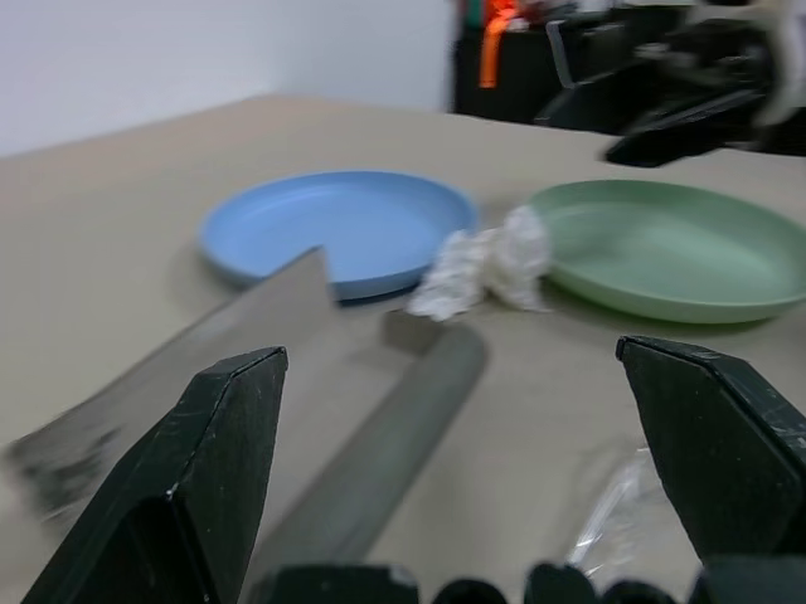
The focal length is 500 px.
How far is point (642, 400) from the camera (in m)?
0.10
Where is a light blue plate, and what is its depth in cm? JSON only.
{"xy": [382, 225], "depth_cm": 36.2}
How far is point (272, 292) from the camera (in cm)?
22.0
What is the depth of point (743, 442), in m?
0.07
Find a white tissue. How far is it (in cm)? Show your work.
Position in the image: (501, 261)
Endpoints: (432, 268), (550, 256)
Apparent span = √((550 − 432)² + (268 − 256)²) = 119 px
Real span ≈ 6.6 cm
Distance = focal length × real span ÷ apparent span = 500 × 6.6 ÷ 119 = 27.7 cm
